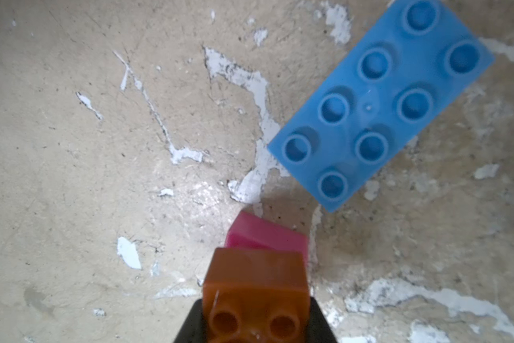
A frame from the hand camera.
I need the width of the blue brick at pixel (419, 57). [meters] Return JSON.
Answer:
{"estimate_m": 0.031}
